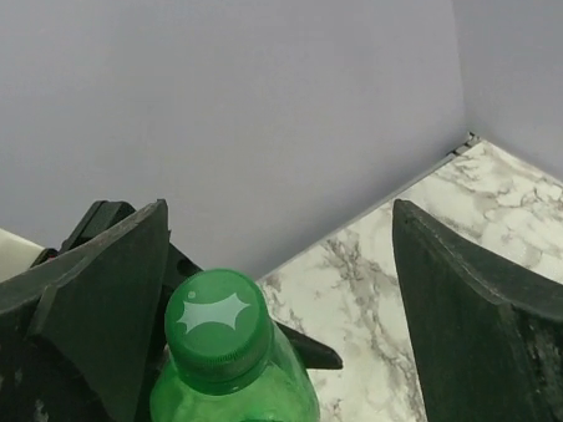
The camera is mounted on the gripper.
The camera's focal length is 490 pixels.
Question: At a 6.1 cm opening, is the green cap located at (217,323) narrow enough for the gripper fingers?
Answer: yep

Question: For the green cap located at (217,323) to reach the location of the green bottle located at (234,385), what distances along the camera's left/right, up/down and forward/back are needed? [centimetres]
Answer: right: 0.4, down: 2.0 and forward: 0.6

